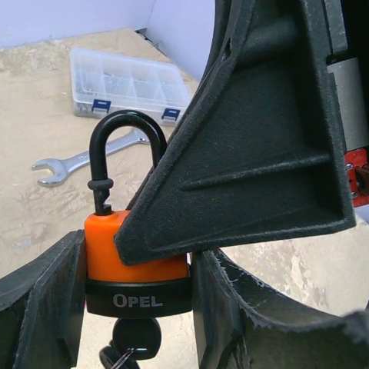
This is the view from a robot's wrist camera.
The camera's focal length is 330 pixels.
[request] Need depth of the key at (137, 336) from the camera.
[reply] 141 millimeters.
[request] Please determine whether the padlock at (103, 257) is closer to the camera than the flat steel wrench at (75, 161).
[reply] Yes.
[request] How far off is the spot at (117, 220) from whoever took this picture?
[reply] 129 millimeters.
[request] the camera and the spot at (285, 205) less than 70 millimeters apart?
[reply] No.
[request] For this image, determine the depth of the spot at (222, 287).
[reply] 85 millimeters.
